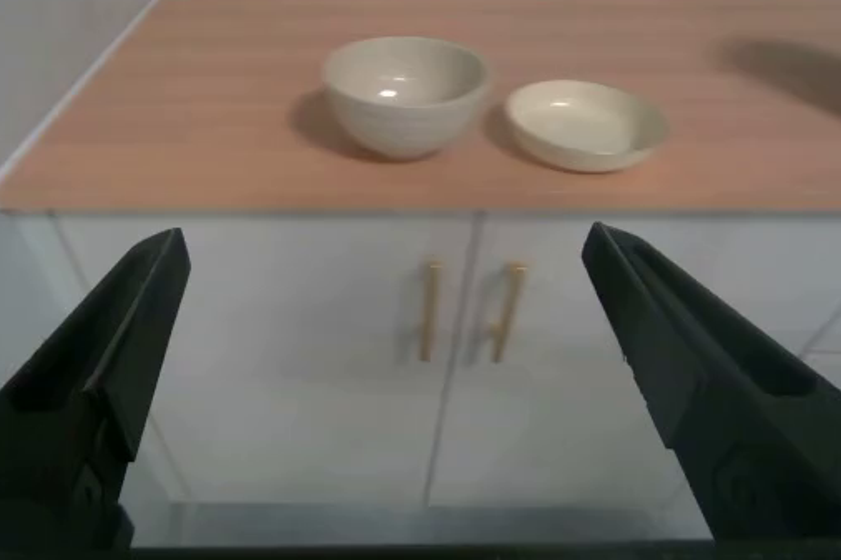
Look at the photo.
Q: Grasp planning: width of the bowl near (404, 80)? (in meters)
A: 0.115 meters.
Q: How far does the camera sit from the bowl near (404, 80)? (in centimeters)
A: 48.9 centimeters.
